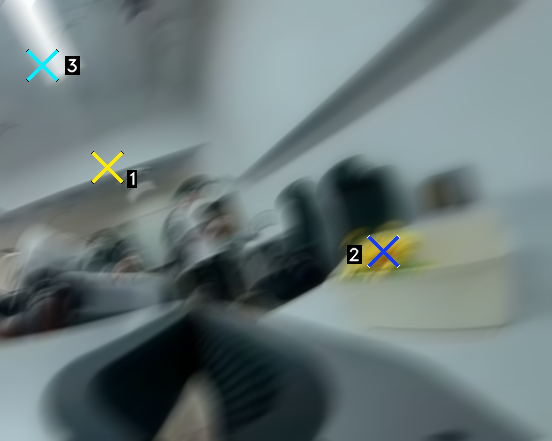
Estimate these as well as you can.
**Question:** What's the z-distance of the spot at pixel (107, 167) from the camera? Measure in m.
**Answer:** Its depth is about 2.24 m.

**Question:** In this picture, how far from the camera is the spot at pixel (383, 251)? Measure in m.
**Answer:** The spot at pixel (383, 251) sits about 0.53 m away.

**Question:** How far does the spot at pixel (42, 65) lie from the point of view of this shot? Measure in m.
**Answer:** 1.26 m from the camera.

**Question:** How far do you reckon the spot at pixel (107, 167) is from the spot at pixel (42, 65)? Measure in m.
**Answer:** My estimate is 1.40 m.

